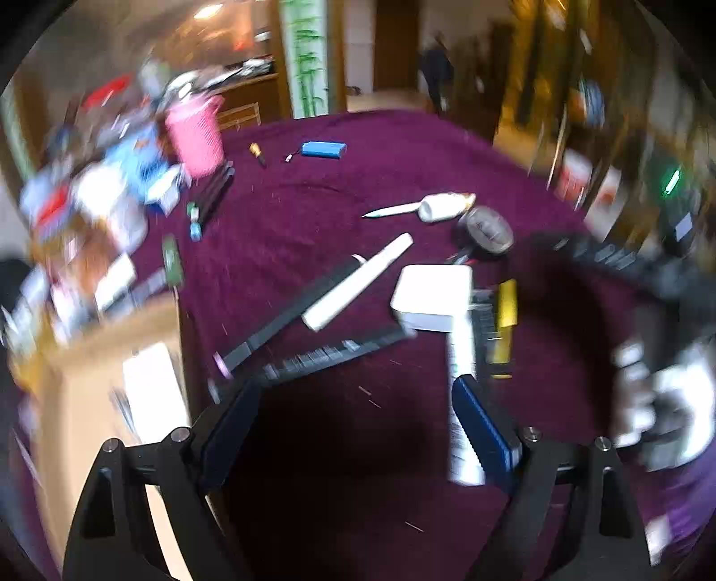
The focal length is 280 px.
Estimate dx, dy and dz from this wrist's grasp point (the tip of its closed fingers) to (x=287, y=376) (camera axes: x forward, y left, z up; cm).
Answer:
(1.7, 3.8, -0.8)

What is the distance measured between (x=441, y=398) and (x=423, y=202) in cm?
17.7

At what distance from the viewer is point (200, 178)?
0.324 meters

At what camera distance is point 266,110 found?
2.897 ft

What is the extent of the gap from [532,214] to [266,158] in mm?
355

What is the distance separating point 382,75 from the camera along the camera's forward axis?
3439mm

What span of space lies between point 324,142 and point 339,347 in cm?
31.1

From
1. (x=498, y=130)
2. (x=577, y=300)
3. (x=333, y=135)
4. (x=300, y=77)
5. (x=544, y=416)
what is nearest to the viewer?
(x=544, y=416)

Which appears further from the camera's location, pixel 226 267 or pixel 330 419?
pixel 226 267

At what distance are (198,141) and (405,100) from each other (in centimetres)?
379.2

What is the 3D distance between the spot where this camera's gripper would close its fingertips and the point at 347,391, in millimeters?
27

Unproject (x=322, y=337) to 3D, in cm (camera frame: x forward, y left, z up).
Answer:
(17.2, 2.1, -2.4)

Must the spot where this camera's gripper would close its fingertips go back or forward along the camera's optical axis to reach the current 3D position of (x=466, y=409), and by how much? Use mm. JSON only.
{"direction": "back", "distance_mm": 42}

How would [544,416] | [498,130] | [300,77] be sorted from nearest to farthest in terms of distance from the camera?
[544,416]
[300,77]
[498,130]

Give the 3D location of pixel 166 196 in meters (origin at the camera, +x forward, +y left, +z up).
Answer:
(0.289, 0.257, 0.141)

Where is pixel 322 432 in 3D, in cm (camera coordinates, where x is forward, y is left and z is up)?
(13.7, 1.8, -7.2)

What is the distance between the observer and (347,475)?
0.122 metres

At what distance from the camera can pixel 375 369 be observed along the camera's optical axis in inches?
6.23

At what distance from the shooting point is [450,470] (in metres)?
0.120

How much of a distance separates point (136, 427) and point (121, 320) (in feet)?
0.270

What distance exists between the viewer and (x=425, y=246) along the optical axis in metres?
0.219

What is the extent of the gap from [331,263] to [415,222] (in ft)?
0.290

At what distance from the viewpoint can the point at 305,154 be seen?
0.334 meters

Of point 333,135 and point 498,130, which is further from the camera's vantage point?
point 498,130

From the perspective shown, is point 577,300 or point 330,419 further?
point 577,300

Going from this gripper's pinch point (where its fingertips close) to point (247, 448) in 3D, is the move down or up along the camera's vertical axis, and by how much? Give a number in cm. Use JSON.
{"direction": "down", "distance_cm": 4.9}

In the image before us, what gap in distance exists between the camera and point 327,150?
0.326m
